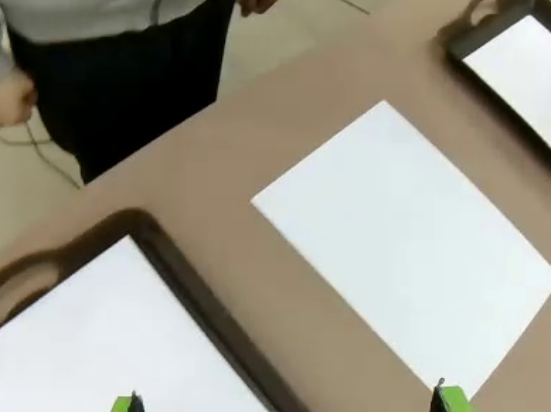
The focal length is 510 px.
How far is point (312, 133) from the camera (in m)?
0.554
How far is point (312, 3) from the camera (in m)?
1.830
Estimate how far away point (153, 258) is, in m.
0.474
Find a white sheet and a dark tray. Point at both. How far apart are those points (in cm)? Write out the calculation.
White sheet: pixel (438, 272), depth ≈ 52.1 cm
Dark tray: pixel (463, 36), depth ≈ 63.7 cm
Offset across the image ≈ 34.1 cm
Depth offset = 63.7 - 52.1 = 11.6 cm
Total distance = sqrt(offset across the image^2 + depth offset^2) = sqrt(34.1^2 + 11.6^2) = 36.0 cm
